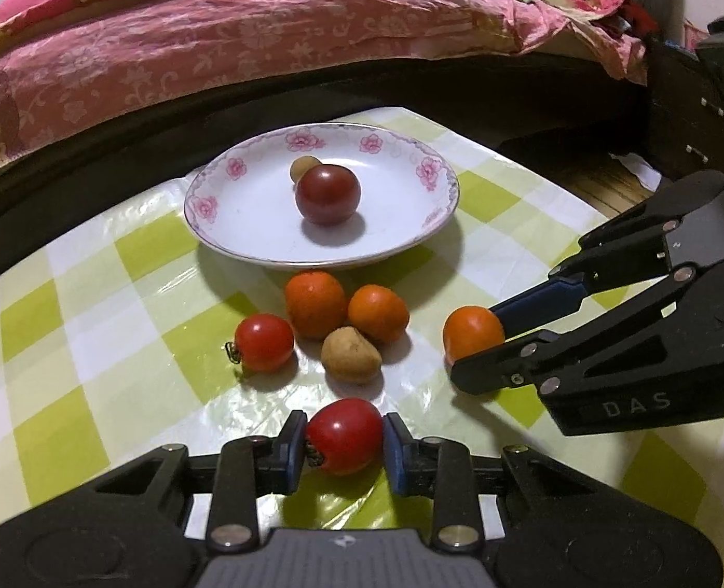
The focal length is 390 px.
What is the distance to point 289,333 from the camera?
18.4 cm

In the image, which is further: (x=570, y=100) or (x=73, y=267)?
(x=570, y=100)

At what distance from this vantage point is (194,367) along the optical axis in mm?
185

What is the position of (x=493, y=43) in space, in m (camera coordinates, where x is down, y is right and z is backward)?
(-0.377, 0.198, -0.465)

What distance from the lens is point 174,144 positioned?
29.5 cm

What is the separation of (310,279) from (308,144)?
0.577ft

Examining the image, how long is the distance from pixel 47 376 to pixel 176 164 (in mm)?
214

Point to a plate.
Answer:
(217, 230)

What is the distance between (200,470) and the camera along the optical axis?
91mm

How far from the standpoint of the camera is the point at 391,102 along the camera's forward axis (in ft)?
1.38

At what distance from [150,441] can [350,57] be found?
39.8 centimetres

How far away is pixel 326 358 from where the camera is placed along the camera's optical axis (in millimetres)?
175

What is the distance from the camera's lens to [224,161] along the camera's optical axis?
0.914ft

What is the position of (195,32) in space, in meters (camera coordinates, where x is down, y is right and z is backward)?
(-0.234, -0.140, -0.259)

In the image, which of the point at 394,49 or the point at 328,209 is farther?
the point at 394,49

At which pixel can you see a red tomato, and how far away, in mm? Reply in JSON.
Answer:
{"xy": [346, 435], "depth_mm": 138}

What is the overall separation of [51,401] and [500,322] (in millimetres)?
246

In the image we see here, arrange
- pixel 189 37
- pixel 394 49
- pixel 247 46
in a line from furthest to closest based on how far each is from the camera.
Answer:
pixel 394 49, pixel 247 46, pixel 189 37

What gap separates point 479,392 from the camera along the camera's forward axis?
6.35 inches
